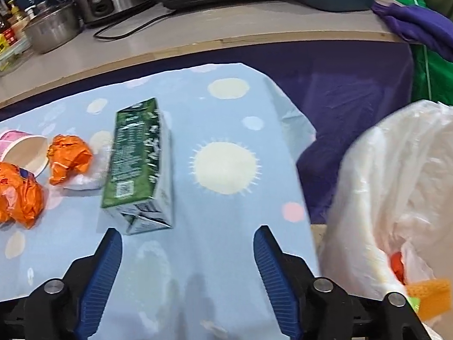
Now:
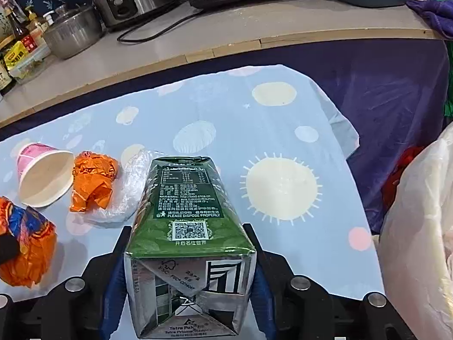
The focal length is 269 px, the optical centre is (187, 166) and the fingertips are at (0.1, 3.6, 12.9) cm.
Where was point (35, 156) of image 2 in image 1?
[13, 140]
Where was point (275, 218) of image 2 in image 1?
[216, 192]
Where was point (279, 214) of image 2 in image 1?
[220, 189]
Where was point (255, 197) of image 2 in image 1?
[201, 175]
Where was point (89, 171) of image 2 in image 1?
[68, 146]
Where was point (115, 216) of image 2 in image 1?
[90, 182]
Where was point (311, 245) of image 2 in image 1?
[246, 216]
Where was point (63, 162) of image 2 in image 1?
[39, 146]
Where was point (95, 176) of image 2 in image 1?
[77, 146]
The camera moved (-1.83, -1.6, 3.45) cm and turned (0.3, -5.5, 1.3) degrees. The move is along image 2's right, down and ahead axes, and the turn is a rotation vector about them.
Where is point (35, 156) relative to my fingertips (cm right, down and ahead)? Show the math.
Same point in image 1: (13, 140)
Lens distortion: too large to triangulate
Estimated depth ≈ 27.3 cm
Right of the camera ≈ -17.5 cm
Down from the camera ≈ -1.2 cm
Offset = (right, down, depth) - fingertips = (-17.5, -1.2, 27.3) - (0.1, 3.6, 12.9) = (-17.6, -4.8, 14.4) cm
Would the fingertips close on that exact spot? no
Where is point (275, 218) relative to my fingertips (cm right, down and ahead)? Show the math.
Same point in image 1: (216, 192)
Lens distortion: too large to triangulate
Estimated depth ≈ 19.1 cm
Right of the camera ≈ 6.5 cm
Down from the camera ≈ 3.8 cm
Offset = (right, down, depth) - fingertips = (6.5, 3.8, 19.1) - (0.1, 3.6, 12.9) = (6.4, 0.2, 6.2) cm
Would the fingertips close on that exact spot? no
